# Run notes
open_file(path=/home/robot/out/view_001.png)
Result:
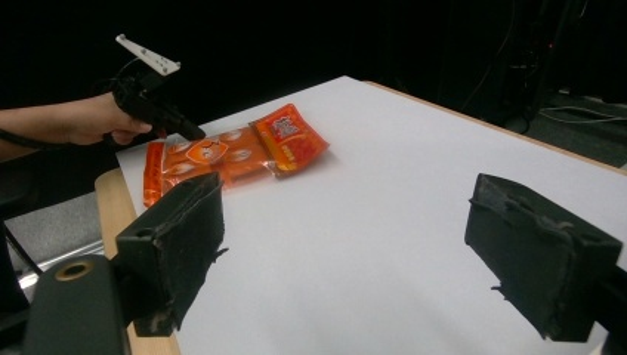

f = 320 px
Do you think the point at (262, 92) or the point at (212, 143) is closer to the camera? When the point at (262, 92) and the point at (212, 143) are compared by distance to the camera, the closer is the point at (212, 143).
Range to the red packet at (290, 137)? The estimated depth of the red packet at (290, 137) from the camera is 20.3 inches.
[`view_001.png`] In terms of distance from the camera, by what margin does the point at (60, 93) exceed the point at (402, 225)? From the camera, the point at (60, 93) is more distant than the point at (402, 225) by 26.6 inches.
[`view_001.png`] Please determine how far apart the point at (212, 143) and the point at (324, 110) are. The point at (324, 110) lies at a distance from the point at (212, 143) of about 8.8 inches.
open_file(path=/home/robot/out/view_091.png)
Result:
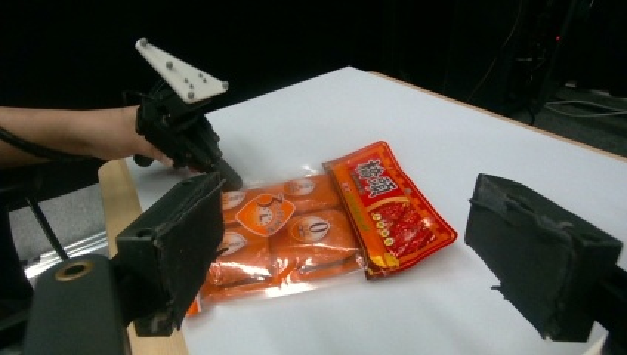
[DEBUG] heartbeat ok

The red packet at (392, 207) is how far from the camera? The depth of the red packet at (392, 207) is 12.6 inches.
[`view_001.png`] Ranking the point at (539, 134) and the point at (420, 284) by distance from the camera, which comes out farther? Of the point at (539, 134) and the point at (420, 284), the more distant from the viewpoint is the point at (539, 134).
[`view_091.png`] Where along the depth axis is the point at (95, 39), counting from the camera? The point at (95, 39) appears at a camera distance of 39.7 inches.
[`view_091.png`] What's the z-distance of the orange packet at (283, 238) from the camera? The camera's distance to the orange packet at (283, 238) comes out to 12.6 inches.
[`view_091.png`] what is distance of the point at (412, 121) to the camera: The range from the camera to the point at (412, 121) is 20.1 inches.
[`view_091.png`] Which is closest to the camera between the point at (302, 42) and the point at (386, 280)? Looking at the point at (302, 42) and the point at (386, 280), what sits nearer the lens is the point at (386, 280).
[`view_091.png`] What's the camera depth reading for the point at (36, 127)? Looking through the camera, the point at (36, 127) is about 14.7 inches away.
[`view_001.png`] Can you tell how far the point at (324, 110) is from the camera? Judging by eye, the point at (324, 110) is 24.0 inches from the camera.
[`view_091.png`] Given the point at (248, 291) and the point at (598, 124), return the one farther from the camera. Of the two, the point at (248, 291) and the point at (598, 124), the farther is the point at (598, 124).
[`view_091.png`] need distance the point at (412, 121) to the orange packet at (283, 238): A straight line from the point at (412, 121) to the orange packet at (283, 238) would be 12.1 inches long.
